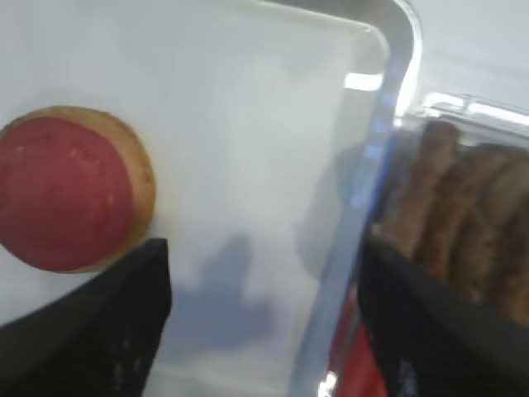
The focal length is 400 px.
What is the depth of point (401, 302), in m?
0.091
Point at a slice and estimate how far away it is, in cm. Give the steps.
Location: (59, 189)
Opposite edges: (78, 107), (78, 272)
Apparent size = 272 - 107 = 165 px
Real size ≈ 9.3 cm
Depth = focal length · real size / apparent size = 400 · 9.3 / 165 = 22.5 cm
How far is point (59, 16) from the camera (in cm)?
23.6
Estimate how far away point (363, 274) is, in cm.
11.7
